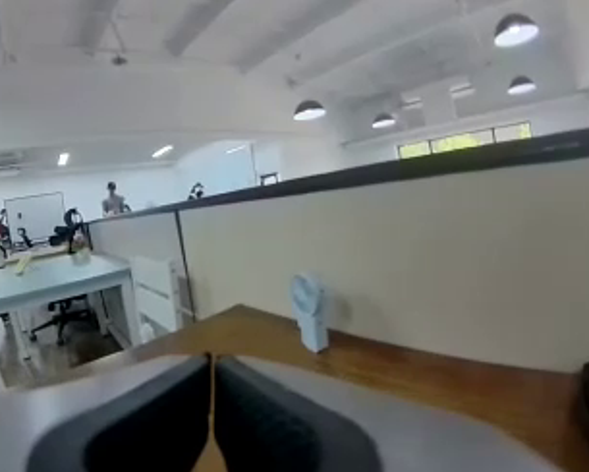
closest to cam between the surface at column 176, row 107 and the surface at column 460, row 89?

the surface at column 176, row 107

camera to the surface at column 252, row 198 longer than camera to the surface at column 416, row 105? Return a boolean.

false

Would you say the surface at column 383, row 33 lies more than 3 m from where the camera is? Return a boolean.

true

Identify whichever of the surface at column 342, row 31 and the surface at column 292, row 157 lies farther from the camera.

the surface at column 292, row 157

I'm wondering how far the surface at column 292, row 157 is from the surface at column 252, row 198. No need to be exact.

roughly 4.9 m

how far the surface at column 342, row 31 from the surface at column 383, row 33
No need to be exact.

roughly 0.7 m

Could you tell me how far apart the surface at column 176, row 107 and the surface at column 460, row 89 really are? No need to be exact.

roughly 5.1 m

